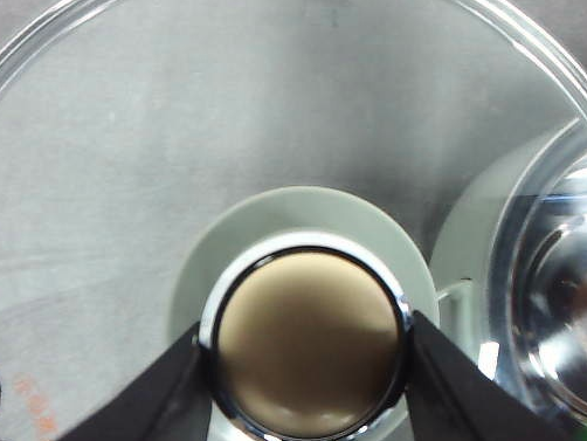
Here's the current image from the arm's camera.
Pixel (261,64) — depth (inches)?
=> I'd estimate 16.8 inches.
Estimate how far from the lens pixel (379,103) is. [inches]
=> Maybe 16.3 inches.
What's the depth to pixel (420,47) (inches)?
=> Maybe 16.5 inches.
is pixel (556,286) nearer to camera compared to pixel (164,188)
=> Yes
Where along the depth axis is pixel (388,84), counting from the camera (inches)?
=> Roughly 16.4 inches.
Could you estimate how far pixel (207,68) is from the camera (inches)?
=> It's roughly 16.9 inches from the lens.
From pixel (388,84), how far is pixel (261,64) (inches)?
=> approx 4.1 inches
